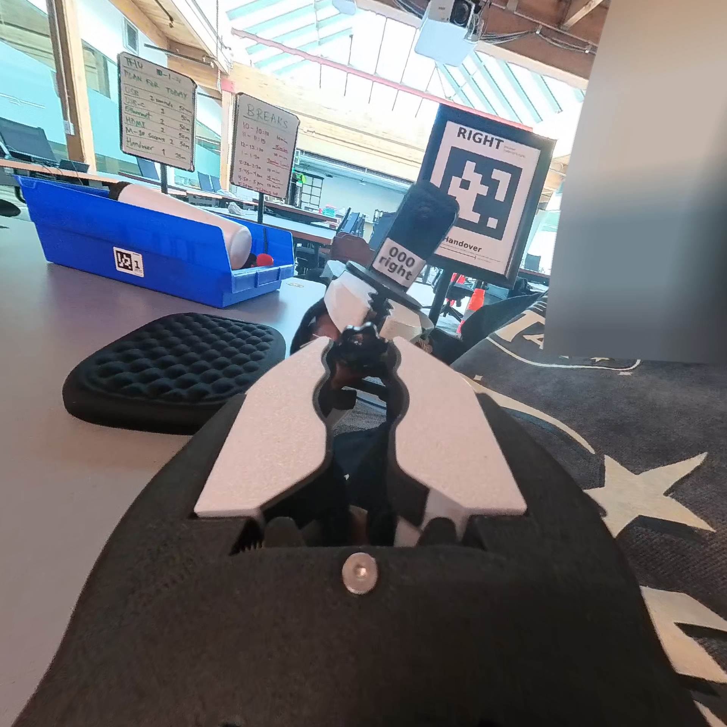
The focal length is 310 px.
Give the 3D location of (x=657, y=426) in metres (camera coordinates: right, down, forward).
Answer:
(0.135, 0.029, 0.140)

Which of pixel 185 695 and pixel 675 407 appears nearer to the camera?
pixel 185 695

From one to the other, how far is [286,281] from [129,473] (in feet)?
1.779

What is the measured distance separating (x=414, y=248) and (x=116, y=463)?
24.9cm

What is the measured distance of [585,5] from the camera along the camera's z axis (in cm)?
287.1

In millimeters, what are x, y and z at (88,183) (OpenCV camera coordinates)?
(-2041, -1331, 2260)

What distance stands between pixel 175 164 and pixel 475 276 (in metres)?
1.364

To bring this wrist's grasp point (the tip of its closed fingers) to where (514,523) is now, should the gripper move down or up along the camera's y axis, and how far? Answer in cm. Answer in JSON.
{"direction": "down", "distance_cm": 4.1}

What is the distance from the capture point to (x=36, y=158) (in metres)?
1.983

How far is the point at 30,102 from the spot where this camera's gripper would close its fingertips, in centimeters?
651.8

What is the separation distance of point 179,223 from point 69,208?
154mm

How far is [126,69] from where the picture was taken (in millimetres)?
1121

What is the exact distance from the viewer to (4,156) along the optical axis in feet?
5.991

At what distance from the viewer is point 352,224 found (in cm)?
381.2

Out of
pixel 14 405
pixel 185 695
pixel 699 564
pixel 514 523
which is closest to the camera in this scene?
pixel 185 695

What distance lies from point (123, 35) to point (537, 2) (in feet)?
18.128

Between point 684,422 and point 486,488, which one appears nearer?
point 486,488

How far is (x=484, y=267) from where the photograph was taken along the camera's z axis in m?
0.619

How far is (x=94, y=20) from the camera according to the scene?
13.287ft

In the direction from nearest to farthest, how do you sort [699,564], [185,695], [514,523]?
1. [185,695]
2. [514,523]
3. [699,564]

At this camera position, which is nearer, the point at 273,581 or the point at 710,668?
the point at 273,581

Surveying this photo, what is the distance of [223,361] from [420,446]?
0.207 meters

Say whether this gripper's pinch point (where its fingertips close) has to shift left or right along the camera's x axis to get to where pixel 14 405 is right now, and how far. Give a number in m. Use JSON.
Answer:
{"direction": "left", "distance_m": 0.207}

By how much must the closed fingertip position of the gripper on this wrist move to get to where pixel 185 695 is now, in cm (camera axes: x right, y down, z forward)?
(-2.2, 5.1, -10.5)

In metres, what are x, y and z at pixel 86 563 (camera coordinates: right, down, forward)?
(-0.107, 0.078, 0.118)

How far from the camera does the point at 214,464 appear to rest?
0.072 metres

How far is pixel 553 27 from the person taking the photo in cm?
313.2
